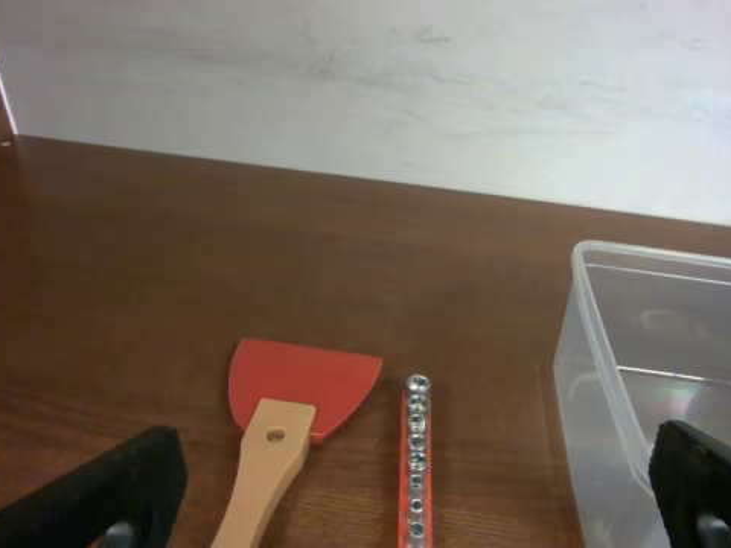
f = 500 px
Q1. How far away along the pointing direction is the wooden handle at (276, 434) from the gripper fingertips in m? Number only.
A1. 0.137

Q2. Where's the wooden handle relative to the claw, left or right?
A2. left

